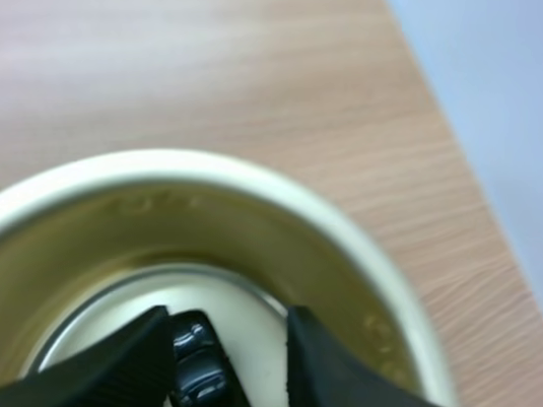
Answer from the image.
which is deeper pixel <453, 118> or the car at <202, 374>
pixel <453, 118>
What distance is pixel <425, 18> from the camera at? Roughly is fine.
roughly 10 in
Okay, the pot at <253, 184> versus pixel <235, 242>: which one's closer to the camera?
the pot at <253, 184>
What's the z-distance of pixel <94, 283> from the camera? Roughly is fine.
roughly 6 in
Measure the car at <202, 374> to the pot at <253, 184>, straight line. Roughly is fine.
roughly 3 in
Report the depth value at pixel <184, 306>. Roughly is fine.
roughly 7 in
